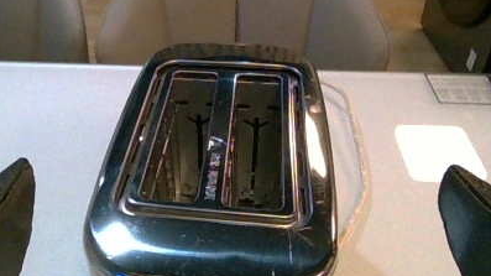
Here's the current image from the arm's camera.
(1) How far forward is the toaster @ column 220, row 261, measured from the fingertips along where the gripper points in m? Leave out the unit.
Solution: 0.107
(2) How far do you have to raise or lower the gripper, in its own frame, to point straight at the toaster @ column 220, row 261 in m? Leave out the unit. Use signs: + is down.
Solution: 0.160
